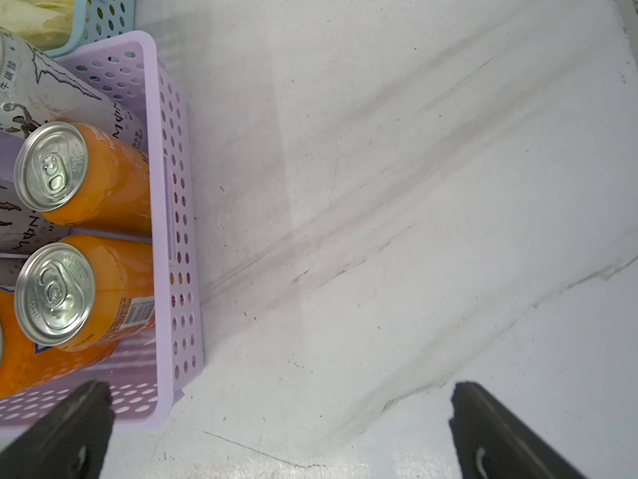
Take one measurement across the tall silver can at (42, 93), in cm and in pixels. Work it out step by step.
True span ~ 5.2 cm
Edge pixels: (21, 137), (58, 63)
Span in pixels = sqrt((58 - 21)**2 + (137 - 63)**2) = 83 px
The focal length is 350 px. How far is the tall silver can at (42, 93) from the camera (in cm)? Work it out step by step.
Distance = focal length * true span / span in pixels = 350 * 5.2 / 83 = 21.9 cm
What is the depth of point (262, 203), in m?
0.31
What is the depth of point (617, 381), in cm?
23.4
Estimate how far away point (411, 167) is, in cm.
28.5
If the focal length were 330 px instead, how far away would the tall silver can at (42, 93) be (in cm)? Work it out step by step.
Distance = focal length * true span / span in pixels = 330 * 5.2 / 83 = 20.7 cm
